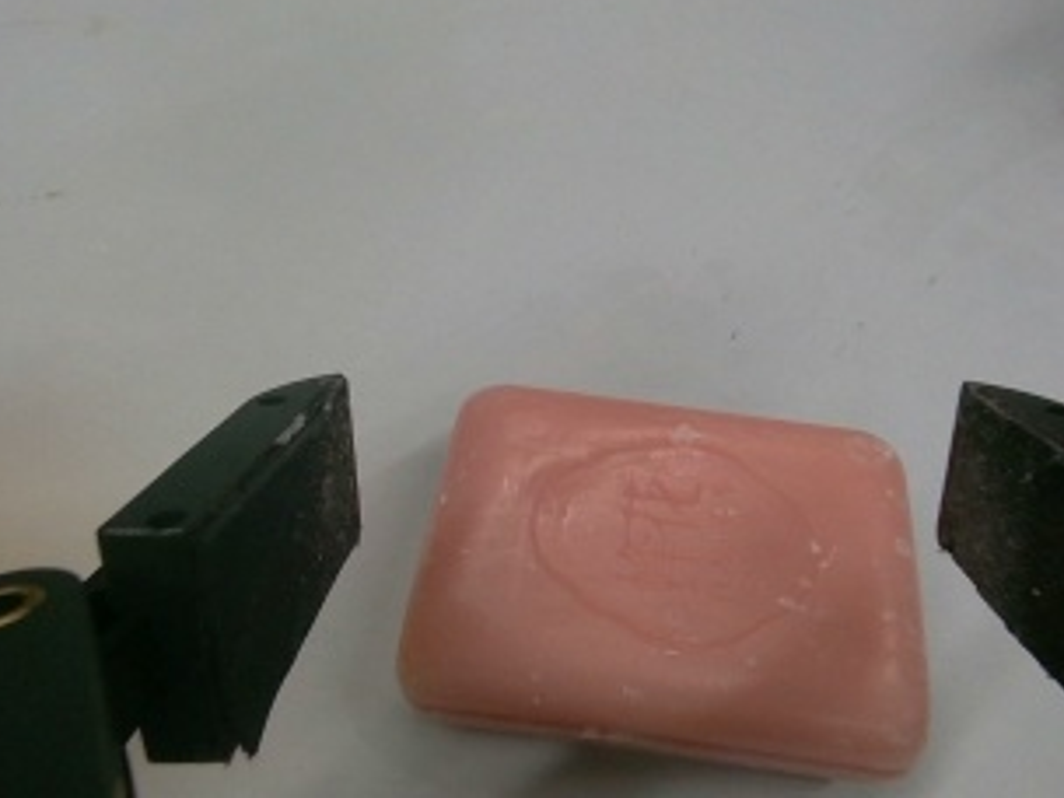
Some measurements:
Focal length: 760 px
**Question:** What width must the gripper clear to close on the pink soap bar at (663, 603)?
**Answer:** 5.1 cm

